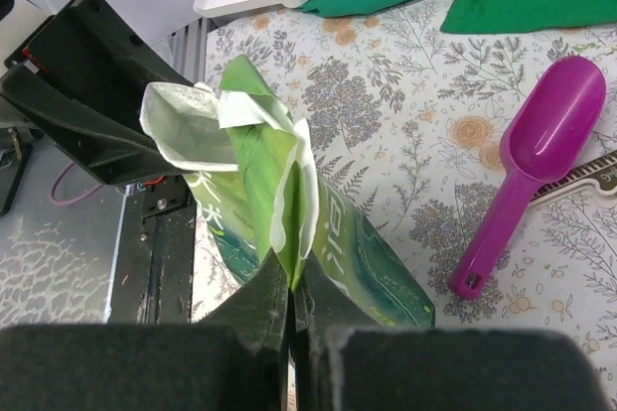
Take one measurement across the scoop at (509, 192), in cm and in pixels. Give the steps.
Real size: about 22.6 cm
Edge pixels: (448, 284), (595, 64)
Size in pixels = sqrt((595 - 448)^2 + (284 - 64)^2) = 265 px
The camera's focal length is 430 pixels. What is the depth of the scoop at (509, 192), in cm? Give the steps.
Depth = focal length * real size / size in pixels = 430 * 22.6 / 265 = 36.7 cm
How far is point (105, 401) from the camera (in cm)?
3.1
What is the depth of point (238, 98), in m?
0.148
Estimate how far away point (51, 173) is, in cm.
73.8
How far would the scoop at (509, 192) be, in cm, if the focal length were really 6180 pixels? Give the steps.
Depth = focal length * real size / size in pixels = 6180 * 22.6 / 265 = 527.0 cm
